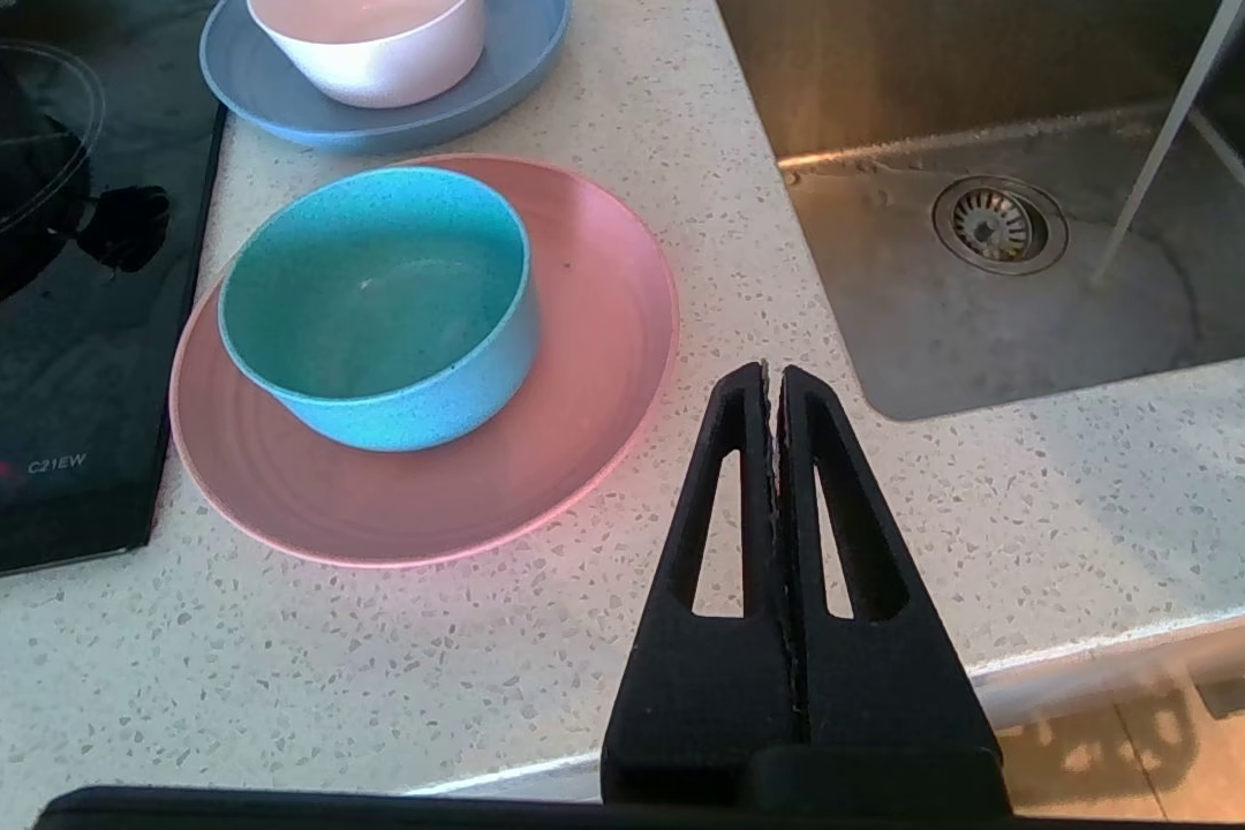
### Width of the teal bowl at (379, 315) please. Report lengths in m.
0.114 m.

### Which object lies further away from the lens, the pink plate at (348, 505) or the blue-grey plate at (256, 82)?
The blue-grey plate.

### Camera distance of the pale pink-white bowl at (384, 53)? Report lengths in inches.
14.5 in.

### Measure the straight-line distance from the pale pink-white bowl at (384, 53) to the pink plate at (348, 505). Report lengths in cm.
22.9 cm.

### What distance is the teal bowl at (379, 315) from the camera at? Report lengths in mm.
327 mm.

